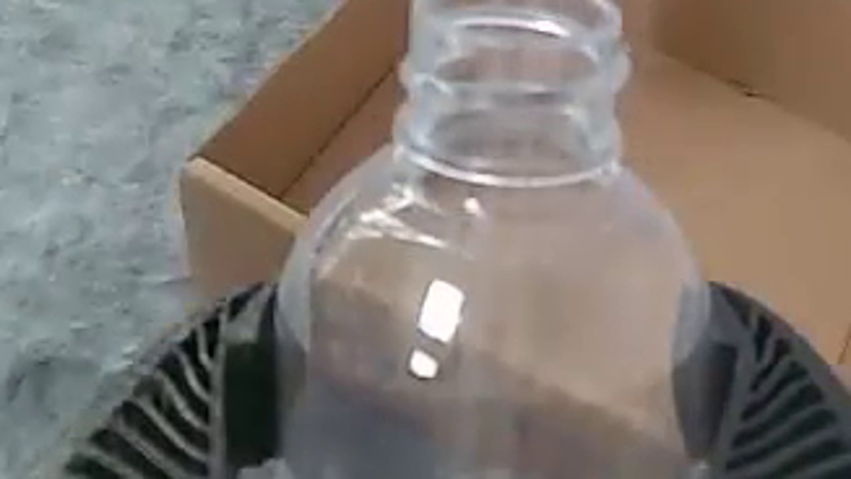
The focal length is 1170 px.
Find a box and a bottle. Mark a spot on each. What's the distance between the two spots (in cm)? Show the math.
Box: at (797, 105), depth ~ 35.3 cm
Bottle: at (490, 313), depth ~ 11.4 cm
Gap in the image plane ~ 9.1 cm
Depth gap = 35.3 - 11.4 = 23.9 cm
Total distance = sqrt(gap in the image plane**2 + depth gap**2) = sqrt(9.1**2 + 23.9**2) = 25.6 cm
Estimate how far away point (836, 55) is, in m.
0.336
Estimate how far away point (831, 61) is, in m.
0.339
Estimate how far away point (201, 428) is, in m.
0.101
